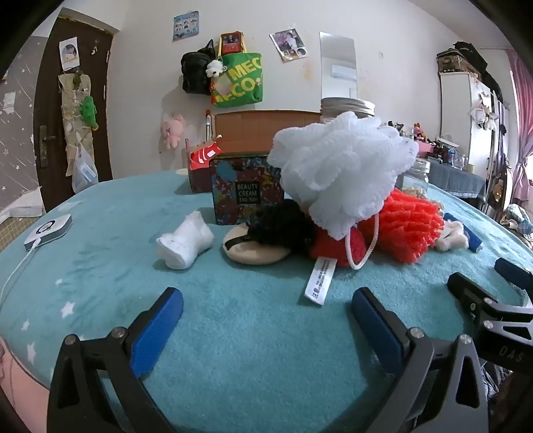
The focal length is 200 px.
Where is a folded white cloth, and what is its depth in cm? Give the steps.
Location: (186, 243)
Edges: (175, 229), (197, 257)
Apparent span = sqrt((197 - 175)**2 + (257 - 229)**2) = 36 px
True span ~ 2.5 cm
Depth = focal length * true span / apparent span = 200 * 2.5 / 36 = 13.9 cm
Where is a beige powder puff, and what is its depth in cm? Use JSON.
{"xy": [253, 253], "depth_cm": 13.8}
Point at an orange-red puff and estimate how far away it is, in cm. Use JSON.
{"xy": [406, 226], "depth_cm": 12.5}
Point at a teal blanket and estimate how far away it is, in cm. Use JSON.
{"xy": [250, 333], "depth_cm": 9.2}
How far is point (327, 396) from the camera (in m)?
0.060
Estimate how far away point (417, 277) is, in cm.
12.1
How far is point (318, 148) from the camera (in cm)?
10.7
